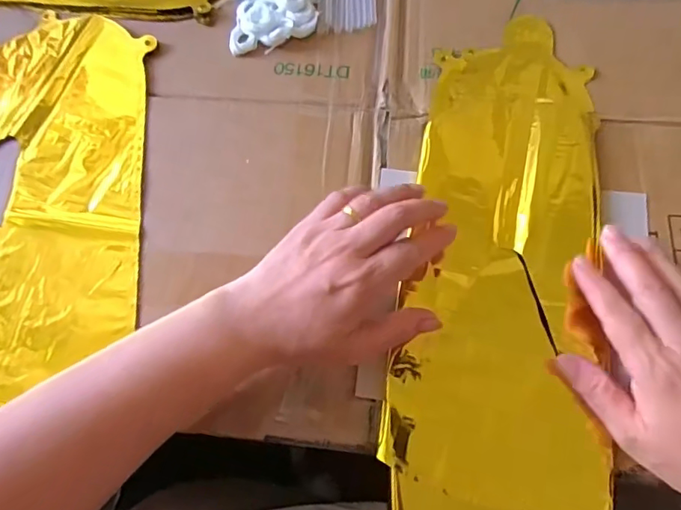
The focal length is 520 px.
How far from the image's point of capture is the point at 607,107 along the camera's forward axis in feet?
1.285

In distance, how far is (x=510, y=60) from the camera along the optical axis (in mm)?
409

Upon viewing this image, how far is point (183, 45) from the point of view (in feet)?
1.429

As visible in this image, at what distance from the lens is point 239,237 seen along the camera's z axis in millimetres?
384

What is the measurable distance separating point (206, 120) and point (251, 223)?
0.097 meters

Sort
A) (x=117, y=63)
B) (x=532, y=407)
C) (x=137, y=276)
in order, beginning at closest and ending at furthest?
(x=532, y=407) < (x=137, y=276) < (x=117, y=63)

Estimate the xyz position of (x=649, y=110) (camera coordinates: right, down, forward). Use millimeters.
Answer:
(240, -113, 389)

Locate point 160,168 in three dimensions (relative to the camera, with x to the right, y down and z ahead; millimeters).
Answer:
(-140, -69, 399)

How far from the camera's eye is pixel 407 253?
0.312m

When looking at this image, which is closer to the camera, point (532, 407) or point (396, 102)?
point (532, 407)

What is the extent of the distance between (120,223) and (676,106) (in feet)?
1.426

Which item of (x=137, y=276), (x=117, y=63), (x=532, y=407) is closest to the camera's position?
(x=532, y=407)

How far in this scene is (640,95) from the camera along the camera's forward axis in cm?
39.4

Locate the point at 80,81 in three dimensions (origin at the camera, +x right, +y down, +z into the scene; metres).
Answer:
(-0.221, -0.149, 0.427)

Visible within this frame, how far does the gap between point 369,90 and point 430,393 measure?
0.237 m

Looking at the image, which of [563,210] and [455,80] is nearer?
[563,210]

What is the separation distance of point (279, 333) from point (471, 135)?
0.691ft

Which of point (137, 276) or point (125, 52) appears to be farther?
point (125, 52)

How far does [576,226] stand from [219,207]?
0.259 m

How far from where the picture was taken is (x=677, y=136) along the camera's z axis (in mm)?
382

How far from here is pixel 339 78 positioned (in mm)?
417

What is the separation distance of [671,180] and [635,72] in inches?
3.74

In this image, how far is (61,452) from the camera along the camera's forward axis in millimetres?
261
